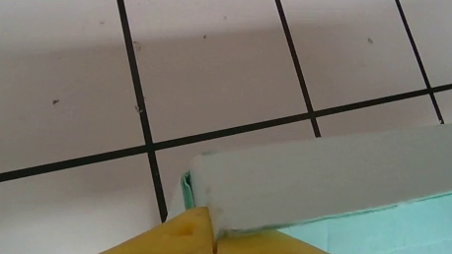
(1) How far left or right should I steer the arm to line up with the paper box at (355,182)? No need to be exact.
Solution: Probably 4cm to the right.
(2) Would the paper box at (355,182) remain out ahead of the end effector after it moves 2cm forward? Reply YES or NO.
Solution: NO
